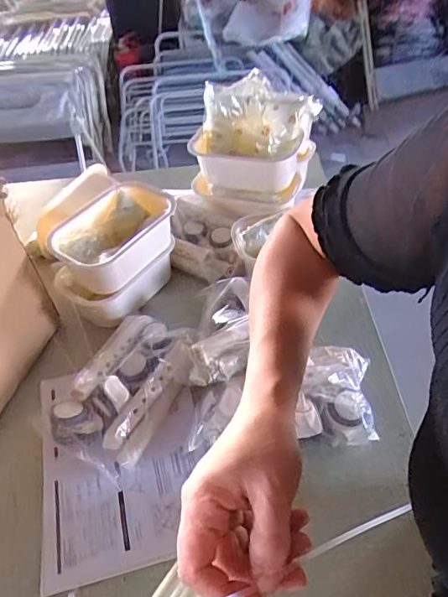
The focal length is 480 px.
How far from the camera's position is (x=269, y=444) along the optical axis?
28.2 centimetres

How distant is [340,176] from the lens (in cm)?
276.9

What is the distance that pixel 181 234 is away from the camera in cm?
90.7

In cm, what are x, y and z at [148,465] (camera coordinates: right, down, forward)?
(-9.7, 21.6, 61.4)

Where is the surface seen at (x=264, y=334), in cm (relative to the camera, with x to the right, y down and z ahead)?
(3.0, 2.7, 34.8)

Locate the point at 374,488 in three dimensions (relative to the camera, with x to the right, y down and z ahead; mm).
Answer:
(181, 229, 574)

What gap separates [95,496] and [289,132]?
667 mm

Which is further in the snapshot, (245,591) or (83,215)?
(83,215)

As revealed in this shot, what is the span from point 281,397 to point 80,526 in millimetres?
395

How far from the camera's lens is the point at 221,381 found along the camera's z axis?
644mm

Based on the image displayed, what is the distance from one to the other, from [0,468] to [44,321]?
22.6 centimetres

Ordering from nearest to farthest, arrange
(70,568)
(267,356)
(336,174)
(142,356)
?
1. (267,356)
2. (70,568)
3. (142,356)
4. (336,174)

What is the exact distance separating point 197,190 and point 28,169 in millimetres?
1872

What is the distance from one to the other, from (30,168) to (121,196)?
6.544 feet

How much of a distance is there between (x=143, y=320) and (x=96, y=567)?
34.3cm

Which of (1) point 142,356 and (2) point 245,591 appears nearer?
(2) point 245,591

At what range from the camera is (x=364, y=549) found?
0.526 m

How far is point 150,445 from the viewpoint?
629 mm

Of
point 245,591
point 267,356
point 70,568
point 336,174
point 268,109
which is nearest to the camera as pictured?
point 245,591

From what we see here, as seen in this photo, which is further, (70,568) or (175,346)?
(175,346)

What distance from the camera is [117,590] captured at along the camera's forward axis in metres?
0.531

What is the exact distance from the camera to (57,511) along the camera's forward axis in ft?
1.917

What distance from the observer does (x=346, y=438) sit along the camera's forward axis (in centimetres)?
60.2
